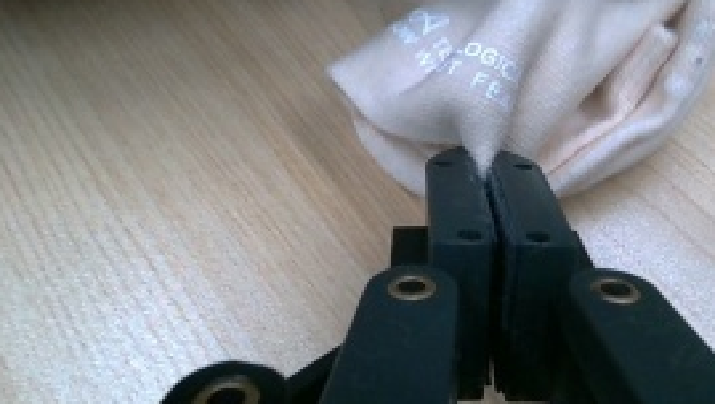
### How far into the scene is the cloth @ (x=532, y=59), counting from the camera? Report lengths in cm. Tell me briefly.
Measured from the camera, the cloth @ (x=532, y=59) is 9.0 centimetres away.

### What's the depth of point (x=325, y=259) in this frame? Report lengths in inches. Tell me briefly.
From the lens, point (x=325, y=259) is about 4.5 inches away.

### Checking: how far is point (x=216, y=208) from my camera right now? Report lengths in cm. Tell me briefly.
In camera coordinates, point (x=216, y=208) has a depth of 12.3 centimetres.

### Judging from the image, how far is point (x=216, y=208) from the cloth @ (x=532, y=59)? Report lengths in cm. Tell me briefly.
Point (x=216, y=208) and the cloth @ (x=532, y=59) are 7.0 centimetres apart.

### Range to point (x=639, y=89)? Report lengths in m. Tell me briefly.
Point (x=639, y=89) appears at a camera distance of 0.095 metres.

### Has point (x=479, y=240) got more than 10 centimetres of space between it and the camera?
no

